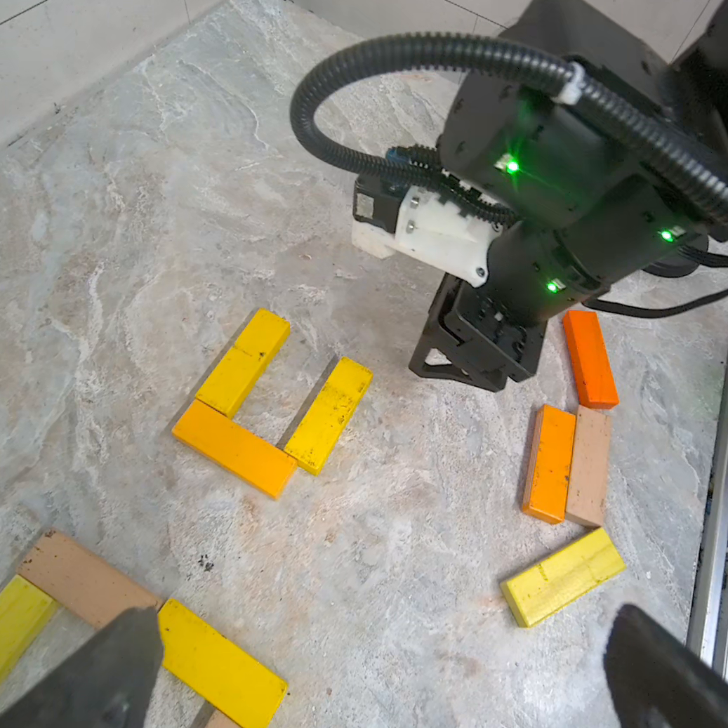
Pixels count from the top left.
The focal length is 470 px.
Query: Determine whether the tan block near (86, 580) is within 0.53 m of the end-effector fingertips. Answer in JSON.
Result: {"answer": true}
